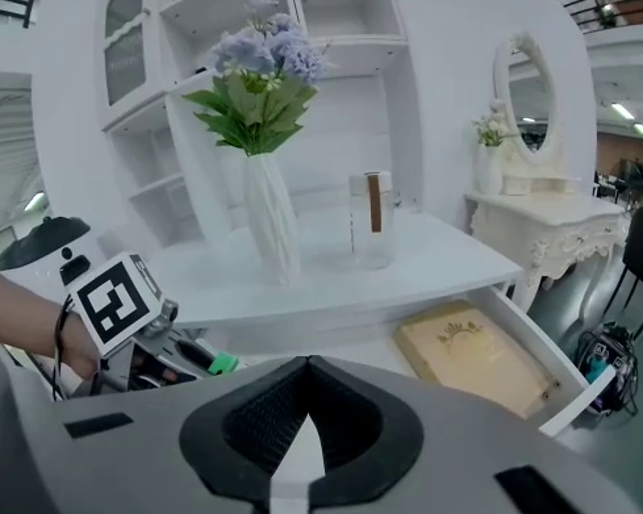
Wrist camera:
which farther the surface at 201,196 or the surface at 480,356: The surface at 201,196
the surface at 439,305 depth value: 345 mm
front-most of the surface at 425,199, the surface at 285,226: The surface at 285,226
the surface at 187,172 depth (from camera): 502 mm
est. distance the surface at 201,196 to the surface at 339,301: 573 mm
the surface at 339,301 observed depth: 279 mm
true distance the surface at 480,356 to the surface at 285,226: 353 mm
